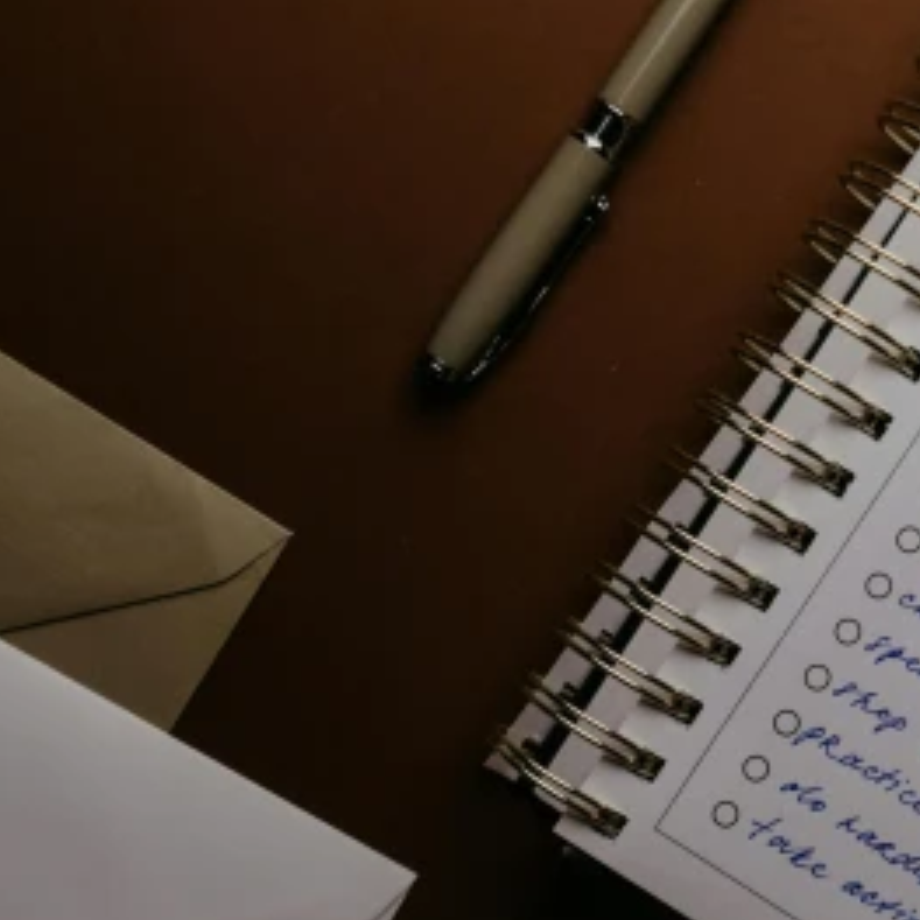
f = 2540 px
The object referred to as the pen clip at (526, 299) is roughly 0.048 m long.
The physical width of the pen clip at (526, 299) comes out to 0.004 m.
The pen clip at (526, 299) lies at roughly 0.493 m from the camera.
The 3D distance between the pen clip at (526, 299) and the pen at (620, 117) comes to 0.039 m.
